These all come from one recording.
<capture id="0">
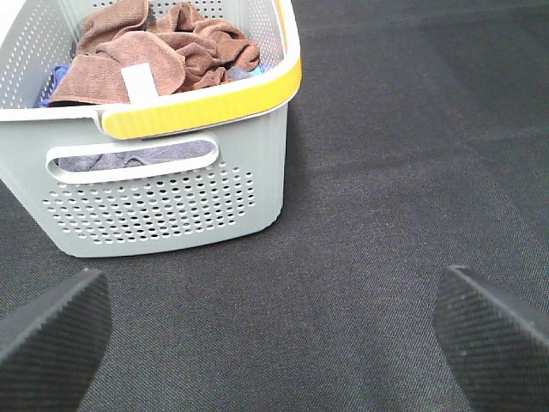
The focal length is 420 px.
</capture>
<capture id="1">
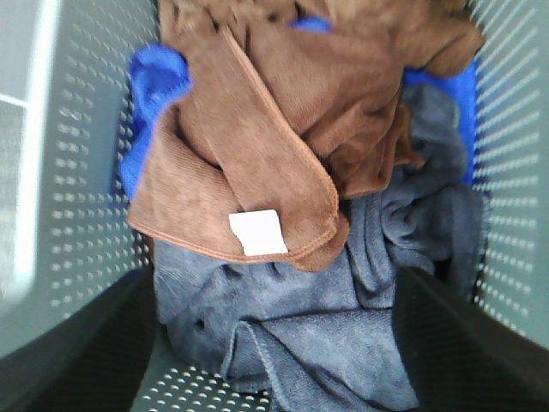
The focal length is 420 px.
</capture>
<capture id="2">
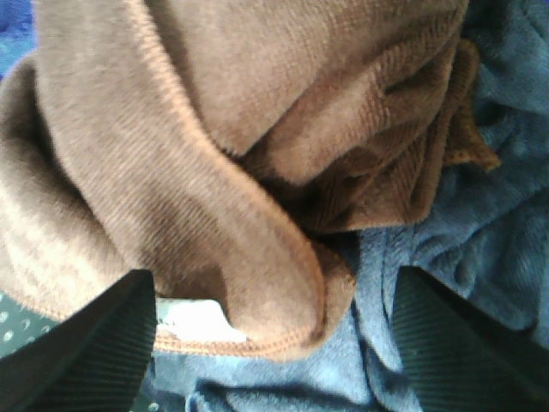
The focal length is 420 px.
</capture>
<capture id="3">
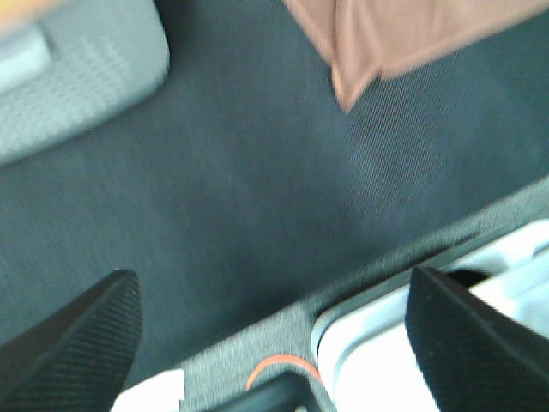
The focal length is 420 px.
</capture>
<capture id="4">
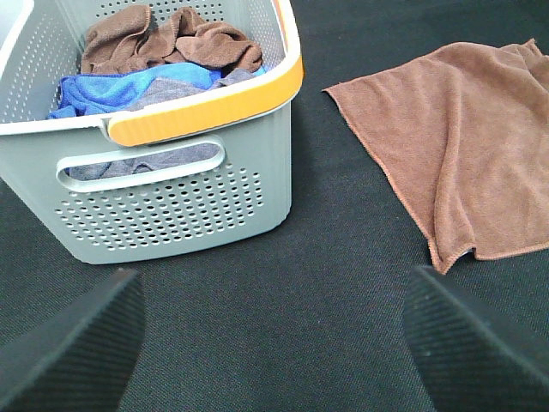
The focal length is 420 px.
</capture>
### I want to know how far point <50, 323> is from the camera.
about 8.7cm

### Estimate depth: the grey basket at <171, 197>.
about 35.4cm

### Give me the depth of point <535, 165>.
about 46.8cm

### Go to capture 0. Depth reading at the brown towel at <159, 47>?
about 43.3cm

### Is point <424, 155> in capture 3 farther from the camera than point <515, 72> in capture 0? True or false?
false

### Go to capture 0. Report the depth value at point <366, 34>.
about 67.9cm

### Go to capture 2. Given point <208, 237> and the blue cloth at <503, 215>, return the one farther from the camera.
the blue cloth at <503, 215>

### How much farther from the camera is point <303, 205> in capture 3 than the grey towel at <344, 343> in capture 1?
9.5cm

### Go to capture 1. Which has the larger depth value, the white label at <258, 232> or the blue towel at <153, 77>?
the blue towel

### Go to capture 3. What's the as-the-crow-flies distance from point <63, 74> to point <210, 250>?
about 16.5cm

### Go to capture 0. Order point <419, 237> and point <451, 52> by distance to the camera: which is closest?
point <419, 237>

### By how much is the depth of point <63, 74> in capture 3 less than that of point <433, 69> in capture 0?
34.1cm

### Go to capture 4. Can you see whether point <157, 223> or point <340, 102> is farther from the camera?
point <340, 102>

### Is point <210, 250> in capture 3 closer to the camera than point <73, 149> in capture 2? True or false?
false

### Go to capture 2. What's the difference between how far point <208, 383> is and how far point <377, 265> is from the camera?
about 4.1cm

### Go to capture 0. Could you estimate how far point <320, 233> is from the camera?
about 43.6cm

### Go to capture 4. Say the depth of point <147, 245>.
about 40.0cm

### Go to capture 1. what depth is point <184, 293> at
about 30.9cm

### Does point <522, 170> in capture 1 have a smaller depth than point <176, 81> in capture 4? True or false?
true

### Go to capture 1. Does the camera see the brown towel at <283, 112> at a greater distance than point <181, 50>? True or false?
false

